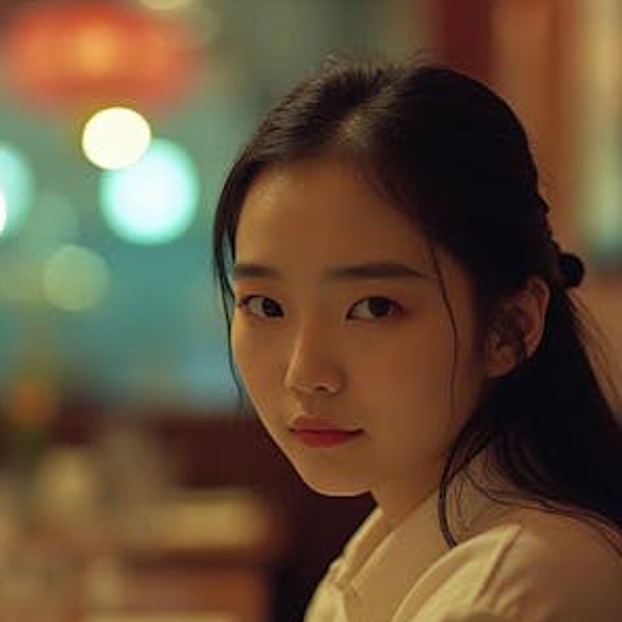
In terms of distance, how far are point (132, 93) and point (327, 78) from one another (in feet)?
13.7

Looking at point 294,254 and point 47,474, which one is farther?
point 47,474

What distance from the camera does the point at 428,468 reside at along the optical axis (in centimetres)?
125

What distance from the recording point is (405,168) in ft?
3.87

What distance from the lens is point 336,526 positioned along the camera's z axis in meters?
4.83

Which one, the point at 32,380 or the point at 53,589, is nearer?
the point at 53,589

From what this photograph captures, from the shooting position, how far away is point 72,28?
5292 mm

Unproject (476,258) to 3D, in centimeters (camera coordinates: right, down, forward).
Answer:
(11, -3, 120)

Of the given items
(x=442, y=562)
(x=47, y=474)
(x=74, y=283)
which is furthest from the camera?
(x=74, y=283)

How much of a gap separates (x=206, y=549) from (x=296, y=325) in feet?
7.31

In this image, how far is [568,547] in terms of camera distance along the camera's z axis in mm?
1092

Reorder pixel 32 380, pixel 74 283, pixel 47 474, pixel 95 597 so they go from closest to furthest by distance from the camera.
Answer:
pixel 95 597, pixel 47 474, pixel 32 380, pixel 74 283

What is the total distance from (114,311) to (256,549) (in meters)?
2.49

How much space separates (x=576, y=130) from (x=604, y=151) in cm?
37

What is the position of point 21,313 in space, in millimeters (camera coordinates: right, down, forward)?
(-885, 7, 5687)

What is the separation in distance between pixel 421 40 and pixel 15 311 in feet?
4.85

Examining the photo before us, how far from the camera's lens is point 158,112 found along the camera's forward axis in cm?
584

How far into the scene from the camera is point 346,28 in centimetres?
628

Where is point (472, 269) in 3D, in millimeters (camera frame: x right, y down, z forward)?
(104, -27, 1196)

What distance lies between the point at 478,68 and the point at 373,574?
163 inches

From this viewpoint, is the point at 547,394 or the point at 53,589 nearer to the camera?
the point at 547,394

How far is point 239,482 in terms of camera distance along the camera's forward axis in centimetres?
504

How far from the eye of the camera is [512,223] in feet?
4.00
